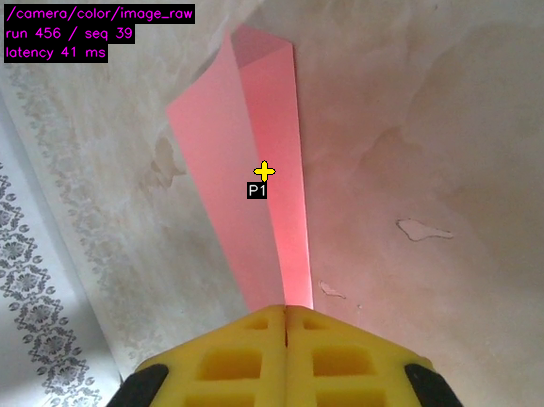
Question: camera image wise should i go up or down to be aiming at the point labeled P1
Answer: up

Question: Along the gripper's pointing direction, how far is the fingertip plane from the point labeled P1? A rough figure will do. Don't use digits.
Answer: six centimetres

